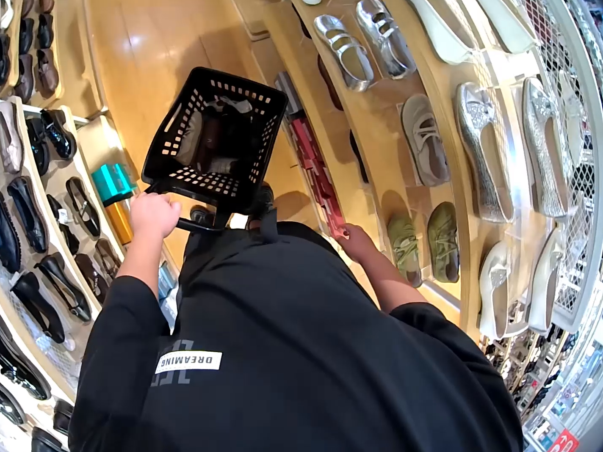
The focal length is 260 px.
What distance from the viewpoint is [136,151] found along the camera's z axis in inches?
44.36

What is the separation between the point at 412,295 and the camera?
48.7 centimetres

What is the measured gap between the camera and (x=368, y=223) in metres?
1.037

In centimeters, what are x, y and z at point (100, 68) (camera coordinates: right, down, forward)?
(-108.9, -90.6, 92.5)

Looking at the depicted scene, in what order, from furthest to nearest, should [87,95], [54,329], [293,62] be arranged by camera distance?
[87,95] > [293,62] > [54,329]

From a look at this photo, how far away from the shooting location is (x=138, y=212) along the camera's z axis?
1.518ft

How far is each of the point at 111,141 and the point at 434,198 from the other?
1.445 metres

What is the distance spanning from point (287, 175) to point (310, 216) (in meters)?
0.433

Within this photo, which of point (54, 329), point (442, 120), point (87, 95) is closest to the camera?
point (442, 120)

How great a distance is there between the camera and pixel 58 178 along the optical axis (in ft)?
2.193

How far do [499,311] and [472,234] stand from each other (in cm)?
21.7

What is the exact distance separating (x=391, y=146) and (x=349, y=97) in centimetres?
17.7

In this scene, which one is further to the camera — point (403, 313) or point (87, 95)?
point (87, 95)

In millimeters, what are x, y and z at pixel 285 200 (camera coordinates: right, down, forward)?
(-83, -135, 1375)

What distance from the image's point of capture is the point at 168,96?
113.4 centimetres

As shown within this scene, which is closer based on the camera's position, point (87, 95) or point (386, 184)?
point (386, 184)

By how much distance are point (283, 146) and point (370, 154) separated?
0.789 metres

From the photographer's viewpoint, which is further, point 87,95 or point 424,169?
point 87,95

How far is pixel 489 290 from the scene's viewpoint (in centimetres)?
40.5

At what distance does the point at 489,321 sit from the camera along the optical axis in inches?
16.66

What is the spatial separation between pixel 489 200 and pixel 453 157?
9.3 centimetres

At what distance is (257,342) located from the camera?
0.233 metres

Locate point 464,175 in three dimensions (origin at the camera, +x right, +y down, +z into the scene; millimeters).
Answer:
(281, -84, 376)
